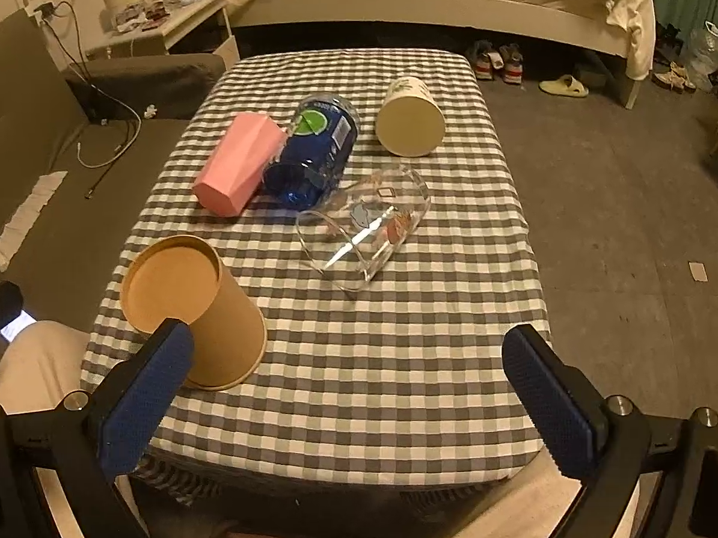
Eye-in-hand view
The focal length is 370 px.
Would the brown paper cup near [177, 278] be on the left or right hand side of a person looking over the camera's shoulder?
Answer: left
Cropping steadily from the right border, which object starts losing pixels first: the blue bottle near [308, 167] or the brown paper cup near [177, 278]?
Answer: the blue bottle
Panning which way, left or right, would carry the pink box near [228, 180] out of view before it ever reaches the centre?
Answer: right
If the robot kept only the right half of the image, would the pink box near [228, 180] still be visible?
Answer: no
